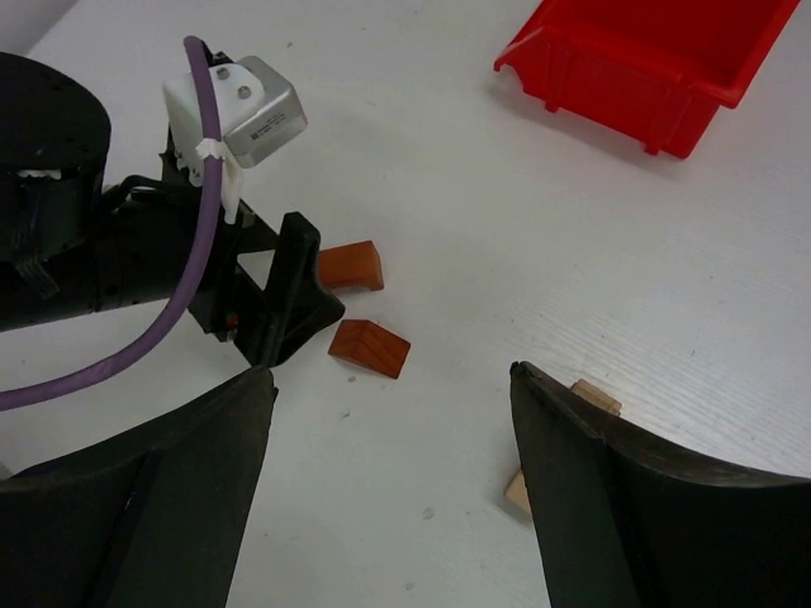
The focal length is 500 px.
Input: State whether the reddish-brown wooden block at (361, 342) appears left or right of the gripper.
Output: Left!
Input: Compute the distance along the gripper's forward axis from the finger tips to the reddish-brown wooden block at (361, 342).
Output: About 5.0 in.
